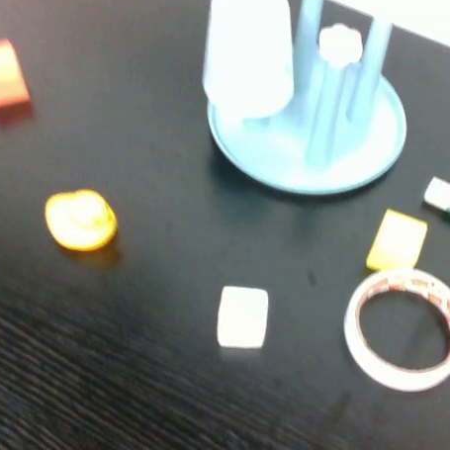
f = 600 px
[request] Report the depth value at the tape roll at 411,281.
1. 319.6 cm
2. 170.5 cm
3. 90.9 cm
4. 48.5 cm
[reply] 4
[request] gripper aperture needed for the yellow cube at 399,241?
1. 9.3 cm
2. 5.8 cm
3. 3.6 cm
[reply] 3
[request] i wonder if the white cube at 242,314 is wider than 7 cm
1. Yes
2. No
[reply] 2
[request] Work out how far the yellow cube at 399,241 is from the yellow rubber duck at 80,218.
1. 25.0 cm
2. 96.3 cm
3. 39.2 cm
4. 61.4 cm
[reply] 1
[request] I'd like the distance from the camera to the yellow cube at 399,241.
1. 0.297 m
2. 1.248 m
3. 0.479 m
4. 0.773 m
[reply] 3
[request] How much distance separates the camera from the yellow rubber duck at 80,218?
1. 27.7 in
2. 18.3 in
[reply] 2
